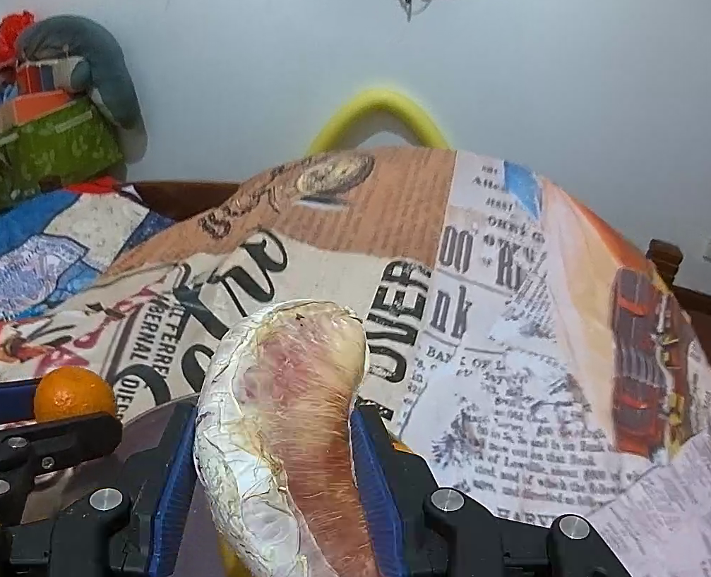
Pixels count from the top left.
**Question:** Say the depth of the surface at (16, 264). Give it in cm.
**Answer:** 65.7 cm.

**Question:** distance from camera to the surface at (352, 232), in cm?
**Answer:** Approximately 41.6 cm.

**Question:** what depth is the surface at (136, 114) at
Give it in cm.
**Answer:** About 134.2 cm from the camera.

